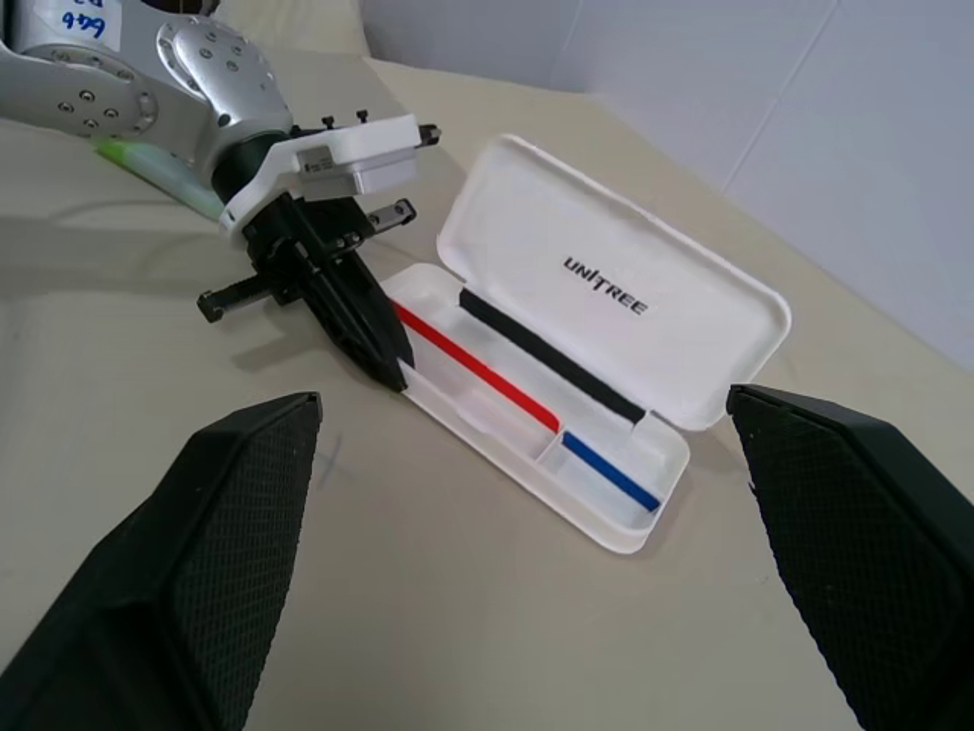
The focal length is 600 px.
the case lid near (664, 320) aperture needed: 8.9 centimetres
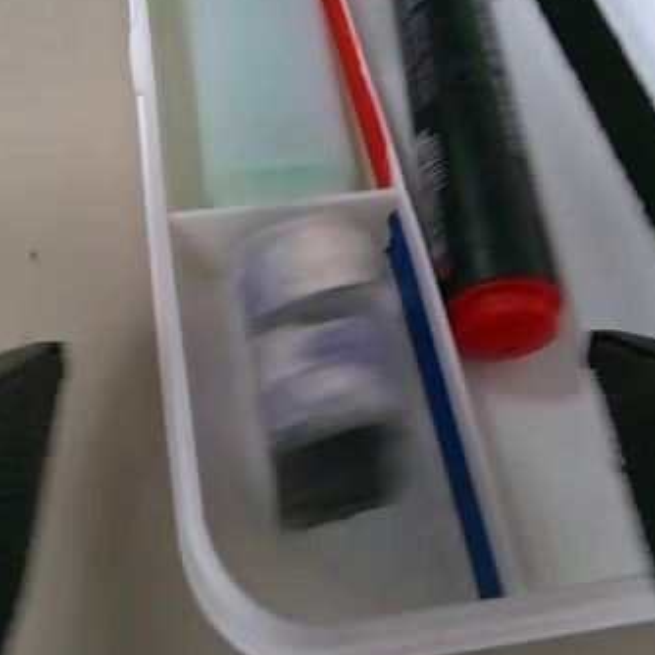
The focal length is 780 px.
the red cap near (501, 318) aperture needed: 1.6 centimetres
